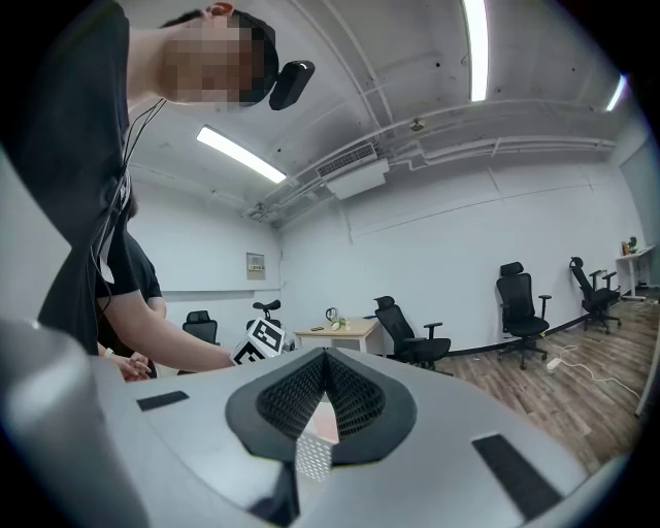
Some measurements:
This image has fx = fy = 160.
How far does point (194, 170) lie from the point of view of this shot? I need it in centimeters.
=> Estimated at 179.5 centimeters.
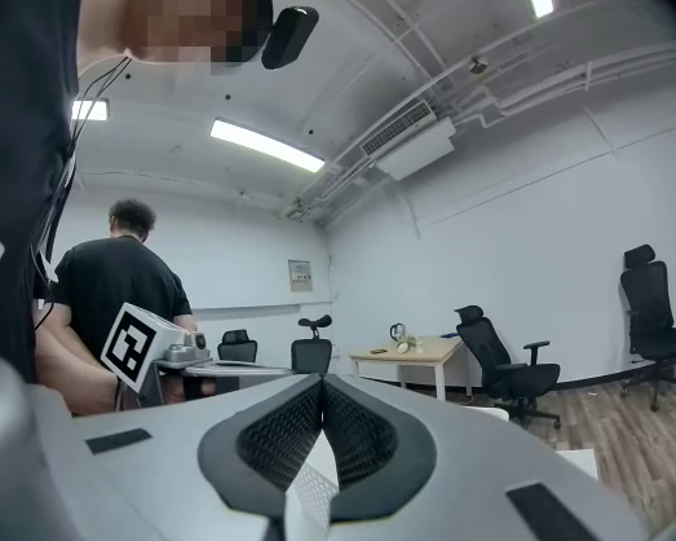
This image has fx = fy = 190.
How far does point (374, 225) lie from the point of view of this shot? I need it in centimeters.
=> Estimated at 311.1 centimeters.
